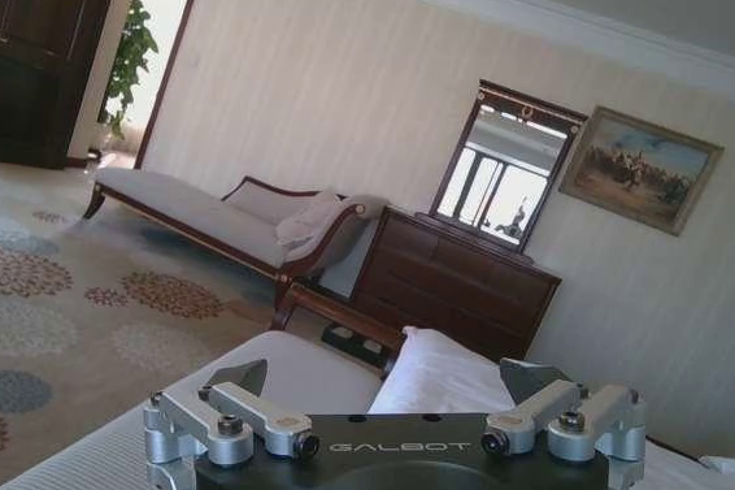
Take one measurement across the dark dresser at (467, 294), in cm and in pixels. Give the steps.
Physical size ≈ 113.8 cm
Edges: (367, 253), (538, 324)
Size in the image = √((538 - 367)² + (324 - 253)²) = 185 px
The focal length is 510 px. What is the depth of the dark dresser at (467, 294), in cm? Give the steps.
Depth = focal length · physical size / size in the image = 510 · 113.8 / 185 = 313.7 cm
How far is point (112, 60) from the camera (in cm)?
467.1
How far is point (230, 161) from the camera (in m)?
4.031
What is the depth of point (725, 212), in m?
3.240
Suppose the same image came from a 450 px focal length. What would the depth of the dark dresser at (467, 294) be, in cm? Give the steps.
Depth = focal length · physical size / size in the image = 450 · 113.8 / 185 = 276.8 cm
